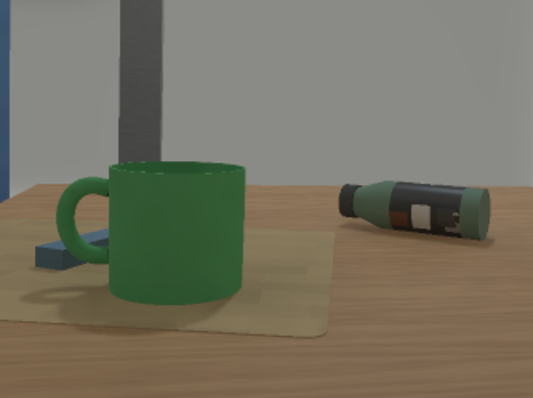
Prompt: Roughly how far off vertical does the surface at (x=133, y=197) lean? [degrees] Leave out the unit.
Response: 0

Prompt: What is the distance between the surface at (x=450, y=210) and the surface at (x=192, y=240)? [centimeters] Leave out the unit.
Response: 26

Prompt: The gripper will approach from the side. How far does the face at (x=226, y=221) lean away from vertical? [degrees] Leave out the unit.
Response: 1

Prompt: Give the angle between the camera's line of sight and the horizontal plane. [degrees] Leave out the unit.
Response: 8

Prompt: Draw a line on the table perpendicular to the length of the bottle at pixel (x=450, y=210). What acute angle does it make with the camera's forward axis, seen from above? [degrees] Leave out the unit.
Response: 32

